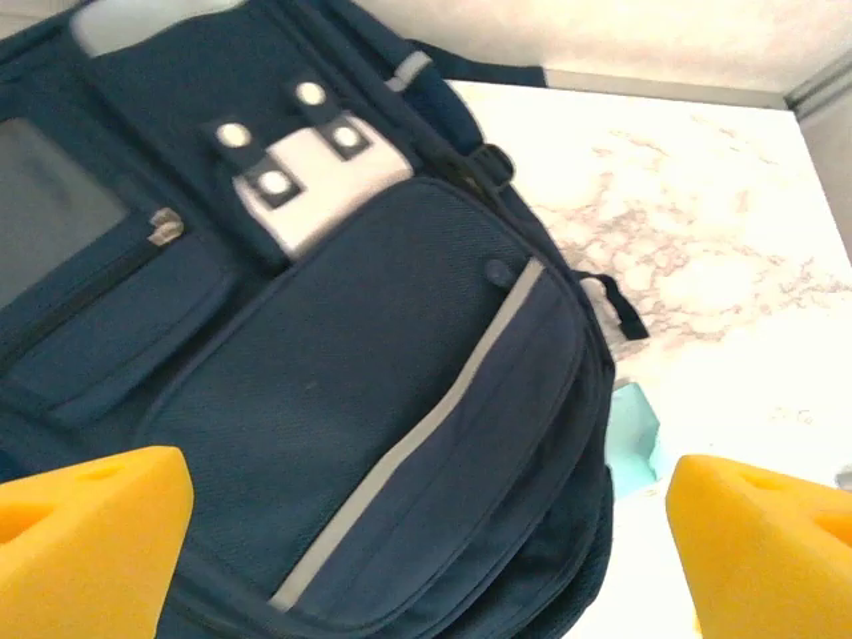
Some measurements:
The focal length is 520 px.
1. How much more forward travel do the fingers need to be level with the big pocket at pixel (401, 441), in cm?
Estimated 13.0 cm.
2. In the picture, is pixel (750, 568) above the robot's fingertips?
No.
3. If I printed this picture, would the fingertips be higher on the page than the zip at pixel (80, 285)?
No.
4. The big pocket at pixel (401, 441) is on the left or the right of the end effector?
That's left.
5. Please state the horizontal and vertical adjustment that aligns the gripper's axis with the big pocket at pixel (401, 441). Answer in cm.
Move the gripper 1.4 cm to the left and 11.0 cm down.
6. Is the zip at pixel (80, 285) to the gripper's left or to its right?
Left, judging by the image.
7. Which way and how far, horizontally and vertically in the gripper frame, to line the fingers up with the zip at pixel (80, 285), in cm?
To line the gripper up with the zip at pixel (80, 285) in its own frame, it should move 18.1 cm to the left and 4.2 cm down.
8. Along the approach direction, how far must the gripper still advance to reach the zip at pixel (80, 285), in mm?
168 mm from the fingertips.
